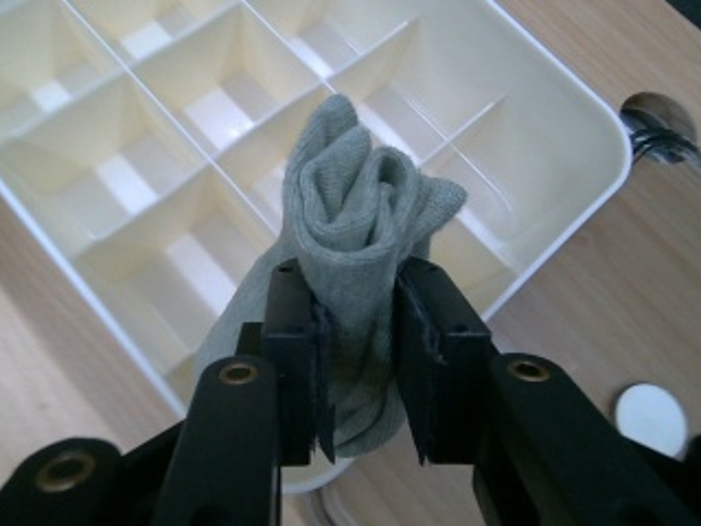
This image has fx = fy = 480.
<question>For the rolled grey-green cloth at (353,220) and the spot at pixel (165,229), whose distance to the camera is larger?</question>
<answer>spot at pixel (165,229)</answer>
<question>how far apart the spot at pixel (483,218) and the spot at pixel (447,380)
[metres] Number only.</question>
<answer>0.196</answer>
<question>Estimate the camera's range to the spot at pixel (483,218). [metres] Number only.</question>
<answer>0.257</answer>
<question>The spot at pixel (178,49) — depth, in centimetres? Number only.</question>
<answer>21.4</answer>
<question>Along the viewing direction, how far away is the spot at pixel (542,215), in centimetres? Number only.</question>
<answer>24.7</answer>
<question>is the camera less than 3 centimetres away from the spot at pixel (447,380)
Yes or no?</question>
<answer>no</answer>
